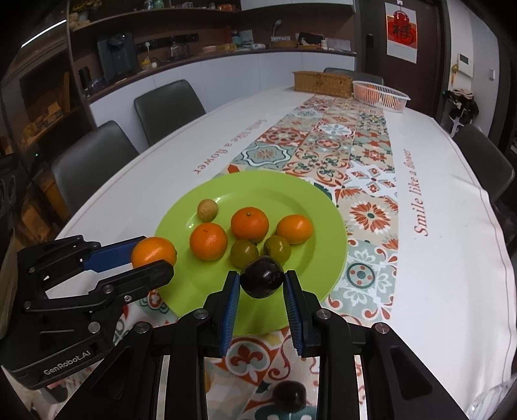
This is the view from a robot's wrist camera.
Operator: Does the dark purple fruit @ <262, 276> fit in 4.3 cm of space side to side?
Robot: Yes
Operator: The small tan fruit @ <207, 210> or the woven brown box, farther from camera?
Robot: The woven brown box
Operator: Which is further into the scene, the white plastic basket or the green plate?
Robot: The white plastic basket
